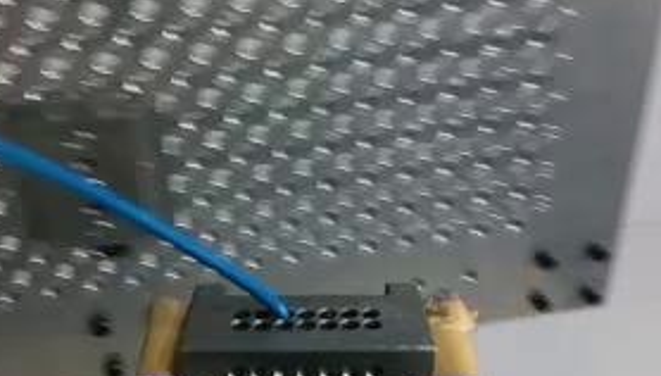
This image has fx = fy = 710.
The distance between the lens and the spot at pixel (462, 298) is 40.7 cm.
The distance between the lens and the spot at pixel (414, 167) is 35.7 cm.
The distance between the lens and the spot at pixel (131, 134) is 31.3 cm.
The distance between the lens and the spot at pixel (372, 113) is 33.6 cm.
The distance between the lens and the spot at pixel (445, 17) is 32.2 cm.
